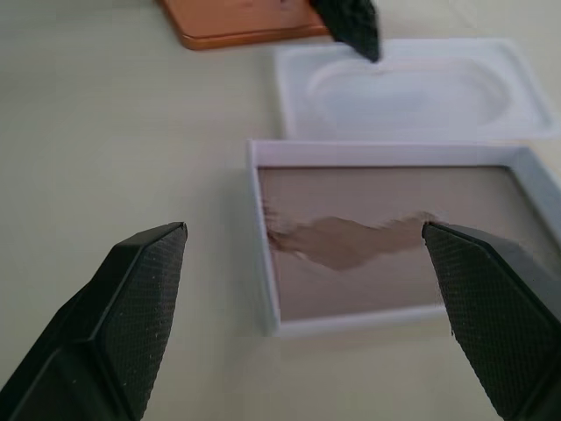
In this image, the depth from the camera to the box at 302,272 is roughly 17 cm.
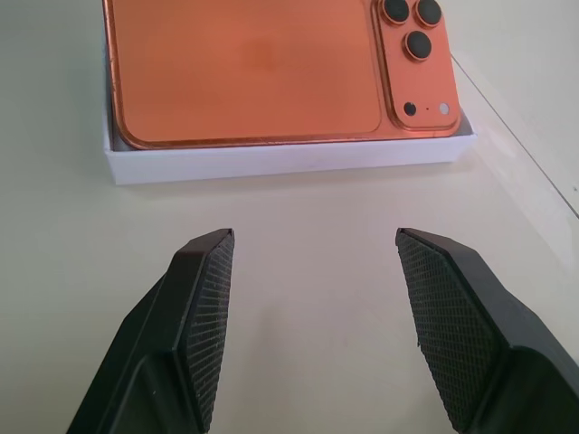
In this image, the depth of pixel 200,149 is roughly 15 cm.
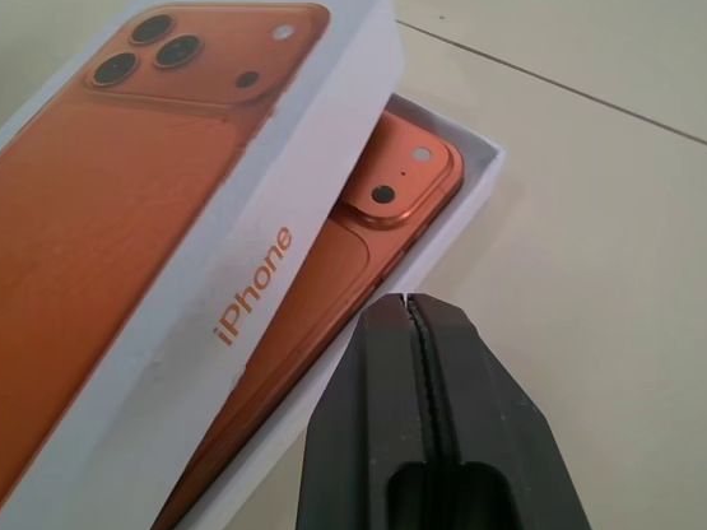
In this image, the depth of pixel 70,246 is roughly 12 cm.
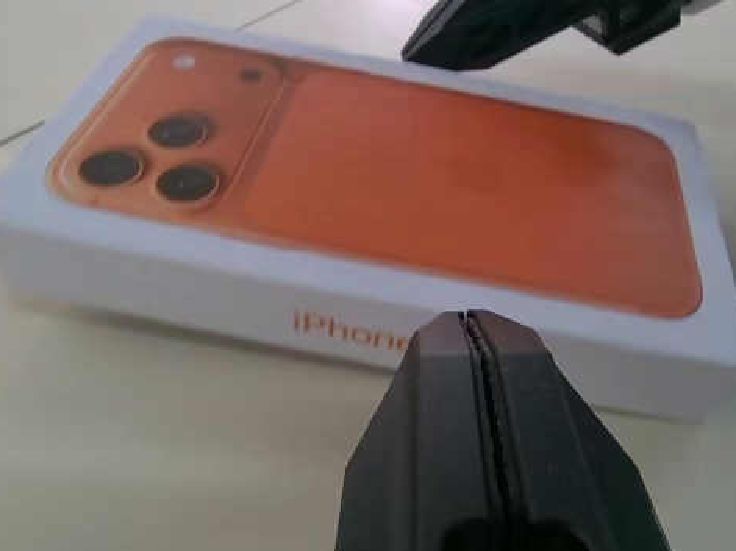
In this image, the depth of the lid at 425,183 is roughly 16 cm.
